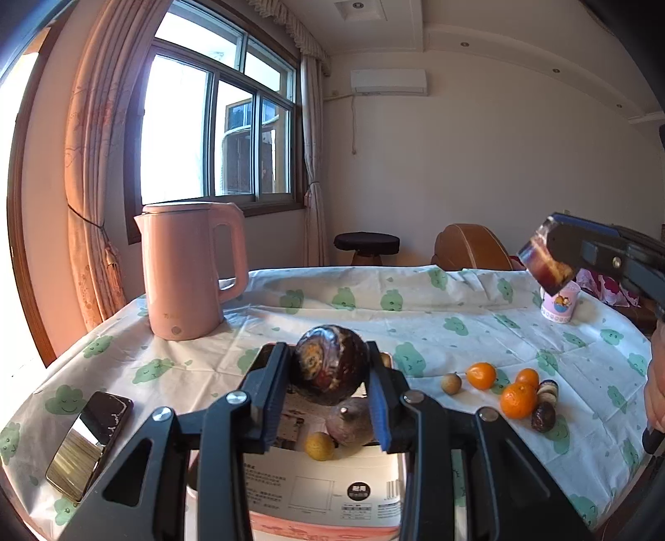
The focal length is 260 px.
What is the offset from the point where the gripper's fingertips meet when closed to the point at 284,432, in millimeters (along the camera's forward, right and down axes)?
(85, -39, 109)

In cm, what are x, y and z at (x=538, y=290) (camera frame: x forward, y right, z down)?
(47.9, 54.2, 1.4)

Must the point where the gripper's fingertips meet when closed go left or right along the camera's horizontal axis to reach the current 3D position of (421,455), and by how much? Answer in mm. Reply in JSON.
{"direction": "right", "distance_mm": 26}

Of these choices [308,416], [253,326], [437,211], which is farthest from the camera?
[437,211]

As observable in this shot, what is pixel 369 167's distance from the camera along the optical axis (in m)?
2.412

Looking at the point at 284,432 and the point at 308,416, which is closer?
the point at 284,432

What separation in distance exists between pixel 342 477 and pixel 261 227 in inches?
70.67

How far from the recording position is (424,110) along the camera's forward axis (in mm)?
2013

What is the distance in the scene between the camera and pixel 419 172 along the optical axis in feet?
7.419

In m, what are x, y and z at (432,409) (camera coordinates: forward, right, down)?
(0.070, 0.034, 0.040)

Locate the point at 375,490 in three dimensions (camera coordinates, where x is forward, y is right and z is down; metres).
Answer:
(0.152, 0.041, 0.165)

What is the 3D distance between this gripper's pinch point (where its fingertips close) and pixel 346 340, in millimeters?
34

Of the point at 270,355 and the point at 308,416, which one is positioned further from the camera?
the point at 308,416

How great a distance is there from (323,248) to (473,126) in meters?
2.075

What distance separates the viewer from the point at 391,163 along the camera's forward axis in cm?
232.5

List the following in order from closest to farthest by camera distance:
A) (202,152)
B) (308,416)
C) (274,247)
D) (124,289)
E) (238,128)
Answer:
(308,416) < (124,289) < (202,152) < (238,128) < (274,247)

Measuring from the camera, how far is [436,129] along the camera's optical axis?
6.712ft

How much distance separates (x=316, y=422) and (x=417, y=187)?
2.550m

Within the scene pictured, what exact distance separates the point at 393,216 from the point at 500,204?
1175 mm

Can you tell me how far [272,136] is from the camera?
197.6cm

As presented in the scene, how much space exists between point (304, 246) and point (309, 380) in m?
2.455

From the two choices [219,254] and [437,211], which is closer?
[219,254]

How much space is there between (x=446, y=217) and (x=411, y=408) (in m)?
2.646

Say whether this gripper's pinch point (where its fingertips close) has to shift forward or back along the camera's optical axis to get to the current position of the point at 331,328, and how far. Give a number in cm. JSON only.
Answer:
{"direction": "back", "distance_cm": 2.3}

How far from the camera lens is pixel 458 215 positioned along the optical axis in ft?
7.429

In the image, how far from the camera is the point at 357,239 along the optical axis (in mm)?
2208

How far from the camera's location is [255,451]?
0.215ft
